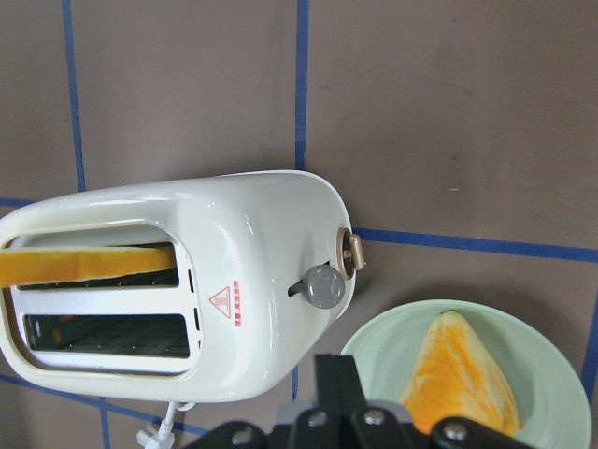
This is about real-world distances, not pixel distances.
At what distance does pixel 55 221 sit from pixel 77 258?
75mm

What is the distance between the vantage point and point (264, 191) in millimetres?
247

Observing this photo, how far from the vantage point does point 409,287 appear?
362 millimetres

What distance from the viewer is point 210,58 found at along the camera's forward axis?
0.378 meters

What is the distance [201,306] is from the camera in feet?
0.763

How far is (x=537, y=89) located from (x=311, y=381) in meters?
0.313

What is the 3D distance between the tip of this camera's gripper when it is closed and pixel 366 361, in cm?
23.5

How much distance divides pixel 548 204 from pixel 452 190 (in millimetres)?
67

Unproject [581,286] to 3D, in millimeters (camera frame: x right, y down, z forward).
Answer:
(205, 48, 318)

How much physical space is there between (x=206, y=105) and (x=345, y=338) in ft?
0.802

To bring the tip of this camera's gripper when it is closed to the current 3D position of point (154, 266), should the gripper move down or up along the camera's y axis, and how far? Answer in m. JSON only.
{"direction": "up", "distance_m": 0.035}

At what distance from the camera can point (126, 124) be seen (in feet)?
1.385

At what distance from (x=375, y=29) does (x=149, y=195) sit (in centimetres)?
21.3

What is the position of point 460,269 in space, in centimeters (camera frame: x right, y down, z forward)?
(12.4, 3.9, 34.5)

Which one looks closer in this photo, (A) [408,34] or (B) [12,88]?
(A) [408,34]

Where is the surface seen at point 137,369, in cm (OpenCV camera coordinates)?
(-10.1, 9.0, 26.1)

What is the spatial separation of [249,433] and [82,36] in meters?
0.439

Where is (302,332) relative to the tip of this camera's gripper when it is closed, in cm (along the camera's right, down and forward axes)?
(-1.2, 0.2, 8.1)

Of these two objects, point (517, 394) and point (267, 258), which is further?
point (517, 394)

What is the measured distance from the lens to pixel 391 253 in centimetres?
36.1

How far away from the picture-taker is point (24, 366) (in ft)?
0.937

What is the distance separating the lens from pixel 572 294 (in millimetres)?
322

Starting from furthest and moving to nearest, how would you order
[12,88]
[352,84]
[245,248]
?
[12,88]
[352,84]
[245,248]

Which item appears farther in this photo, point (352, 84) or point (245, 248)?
point (352, 84)

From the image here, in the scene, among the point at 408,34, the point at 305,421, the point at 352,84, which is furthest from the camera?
the point at 352,84

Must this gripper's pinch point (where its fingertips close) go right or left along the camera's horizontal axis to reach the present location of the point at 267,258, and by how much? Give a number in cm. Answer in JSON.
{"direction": "left", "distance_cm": 3.0}

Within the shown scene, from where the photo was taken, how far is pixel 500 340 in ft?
1.115
